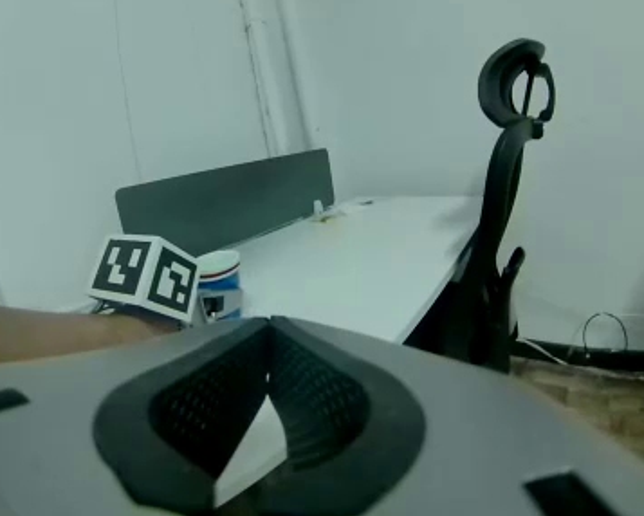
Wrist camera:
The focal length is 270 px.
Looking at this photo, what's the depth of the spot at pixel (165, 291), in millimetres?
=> It's 222 mm away.
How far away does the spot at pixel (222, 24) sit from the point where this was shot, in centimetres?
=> Estimated at 74.5 cm.
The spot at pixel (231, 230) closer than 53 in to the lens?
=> Yep
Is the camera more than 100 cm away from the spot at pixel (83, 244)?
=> Nope
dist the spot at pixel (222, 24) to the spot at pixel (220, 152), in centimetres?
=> approx 52.7 cm
